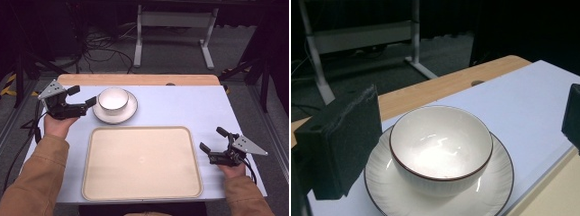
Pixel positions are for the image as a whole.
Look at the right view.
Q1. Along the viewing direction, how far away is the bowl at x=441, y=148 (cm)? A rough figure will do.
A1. I'd say 29 cm.

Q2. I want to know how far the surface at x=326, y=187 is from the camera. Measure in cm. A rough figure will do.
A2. About 7 cm from the camera.

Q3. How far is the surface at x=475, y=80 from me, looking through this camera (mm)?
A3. 555 mm from the camera.

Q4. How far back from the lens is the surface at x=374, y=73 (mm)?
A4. 1888 mm, roughly.

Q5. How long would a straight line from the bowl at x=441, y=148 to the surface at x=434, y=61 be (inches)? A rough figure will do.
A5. Best guess: 74 in.

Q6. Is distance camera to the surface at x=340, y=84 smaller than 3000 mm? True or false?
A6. true

